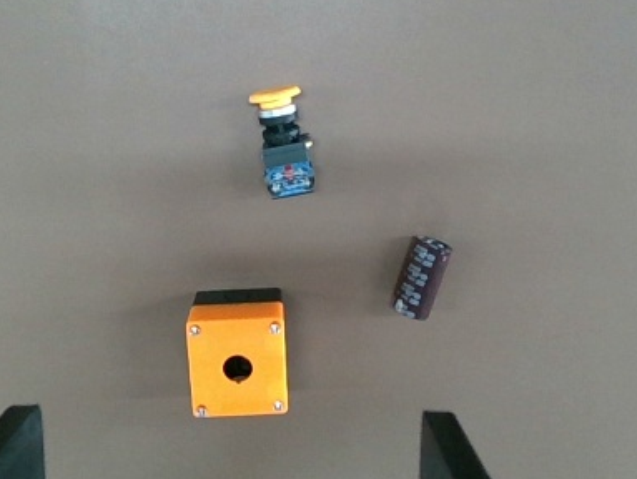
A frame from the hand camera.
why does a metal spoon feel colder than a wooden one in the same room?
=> metal conducts heat away from your hand faster than wood does.
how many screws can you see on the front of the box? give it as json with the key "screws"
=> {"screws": 4}
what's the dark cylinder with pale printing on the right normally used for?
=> storing electrical charge
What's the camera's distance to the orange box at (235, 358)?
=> 0.506 m
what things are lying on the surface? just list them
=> push button switch, switch box, capacitor
